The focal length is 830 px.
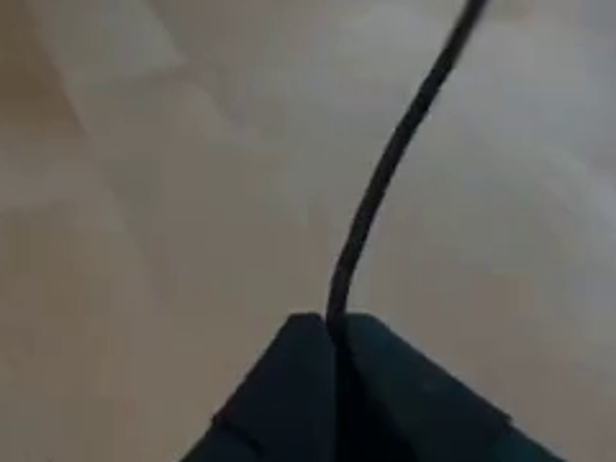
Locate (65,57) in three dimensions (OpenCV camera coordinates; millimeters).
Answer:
(-86, -61, 290)

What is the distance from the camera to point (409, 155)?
0.248 meters

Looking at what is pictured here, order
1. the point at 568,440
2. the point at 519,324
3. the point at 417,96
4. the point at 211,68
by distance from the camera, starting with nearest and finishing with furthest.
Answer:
the point at 568,440, the point at 519,324, the point at 417,96, the point at 211,68

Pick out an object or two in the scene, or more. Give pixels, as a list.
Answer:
- thin black cord [427,96]

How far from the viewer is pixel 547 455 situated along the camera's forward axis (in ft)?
0.230

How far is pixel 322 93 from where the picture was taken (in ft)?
0.896

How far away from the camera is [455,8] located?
315mm

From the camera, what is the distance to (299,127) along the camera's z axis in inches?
10.22

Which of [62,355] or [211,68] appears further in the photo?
[211,68]

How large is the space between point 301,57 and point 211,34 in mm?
37

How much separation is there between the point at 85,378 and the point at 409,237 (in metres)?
0.090

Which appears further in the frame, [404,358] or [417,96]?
[417,96]

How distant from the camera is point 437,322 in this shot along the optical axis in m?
0.201

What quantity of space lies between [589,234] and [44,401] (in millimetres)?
143

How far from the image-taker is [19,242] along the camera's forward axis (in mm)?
221

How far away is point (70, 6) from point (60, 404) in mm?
188

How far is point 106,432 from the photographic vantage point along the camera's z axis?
17.8cm

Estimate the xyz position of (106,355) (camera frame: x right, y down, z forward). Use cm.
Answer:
(-4.7, 2.9, 19.3)
